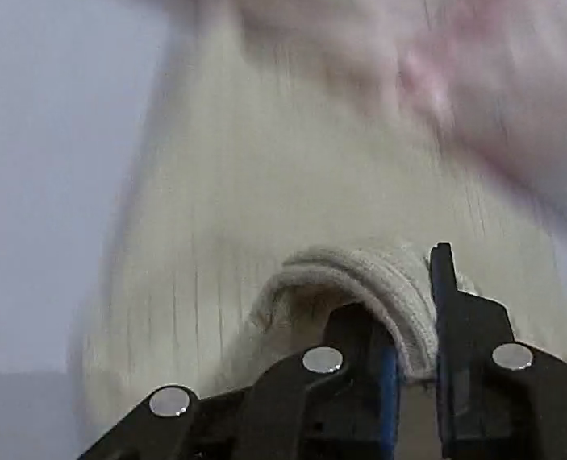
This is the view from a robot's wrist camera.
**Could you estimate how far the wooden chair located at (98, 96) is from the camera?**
No wooden chair in view, so I can't say.

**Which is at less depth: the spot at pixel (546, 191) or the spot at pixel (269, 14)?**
the spot at pixel (269, 14)

